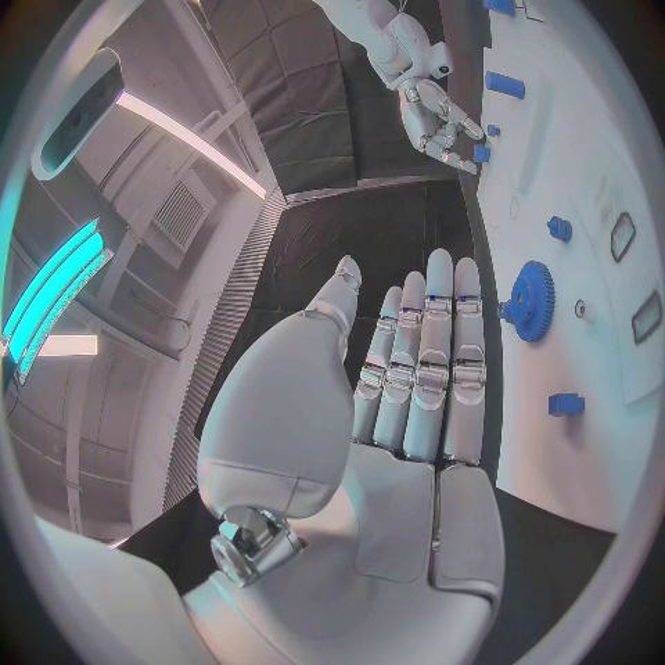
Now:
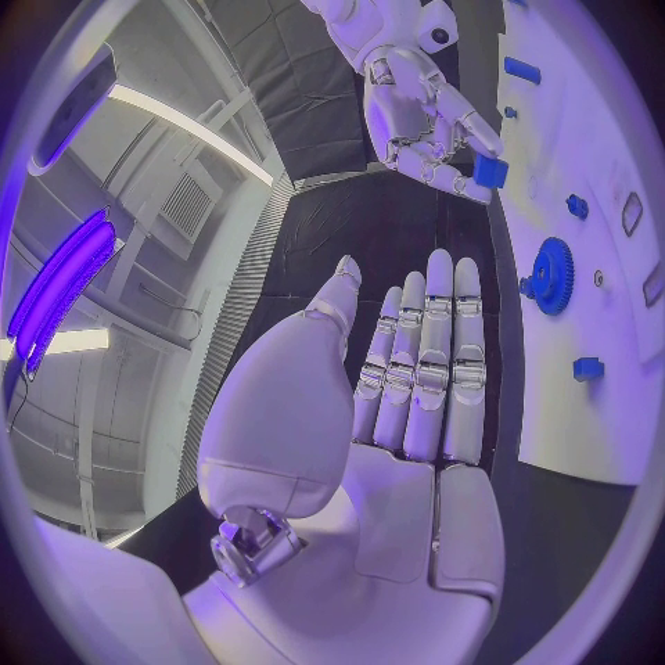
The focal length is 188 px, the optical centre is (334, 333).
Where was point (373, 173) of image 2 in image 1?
[363, 190]
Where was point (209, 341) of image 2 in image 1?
[198, 352]
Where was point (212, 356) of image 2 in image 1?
[201, 368]
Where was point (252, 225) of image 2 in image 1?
[244, 237]
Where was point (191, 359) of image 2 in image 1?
[180, 370]
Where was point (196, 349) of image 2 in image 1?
[184, 360]
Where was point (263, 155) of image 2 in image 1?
[257, 168]
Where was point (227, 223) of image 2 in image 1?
[219, 234]
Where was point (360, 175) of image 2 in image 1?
[350, 191]
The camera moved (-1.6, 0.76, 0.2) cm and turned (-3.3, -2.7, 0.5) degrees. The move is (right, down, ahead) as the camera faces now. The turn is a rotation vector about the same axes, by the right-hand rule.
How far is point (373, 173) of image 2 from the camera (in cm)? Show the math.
Same point in image 1: (363, 190)
Lens distortion: too large to triangulate
Depth ≈ 102.5 cm
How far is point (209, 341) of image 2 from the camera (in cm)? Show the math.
Same point in image 1: (198, 352)
Lens distortion: too large to triangulate
Depth ≈ 162.2 cm
